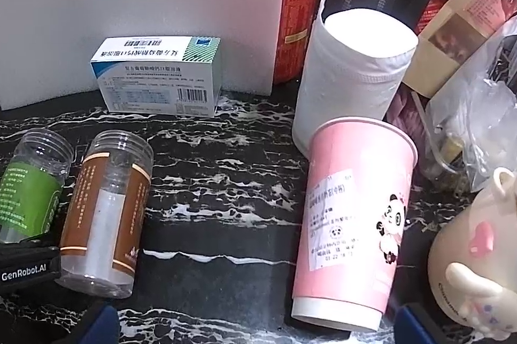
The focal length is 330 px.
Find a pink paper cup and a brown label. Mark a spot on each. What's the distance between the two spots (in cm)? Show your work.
Pink paper cup: at (363, 160), depth ≈ 21.2 cm
Brown label: at (125, 254), depth ≈ 21.2 cm
Gap across the image ≈ 17.4 cm
Depth gap = 21.2 - 21.2 = 0.0 cm
Straight-line distance = sqrt(gap across the image^2 + depth gap^2) = sqrt(17.4^2 + 0.0^2) = 17.4 cm
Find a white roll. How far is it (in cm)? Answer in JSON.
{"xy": [360, 52], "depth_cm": 19.1}
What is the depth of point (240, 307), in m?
0.242
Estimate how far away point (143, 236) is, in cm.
26.4
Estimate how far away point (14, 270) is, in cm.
14.8
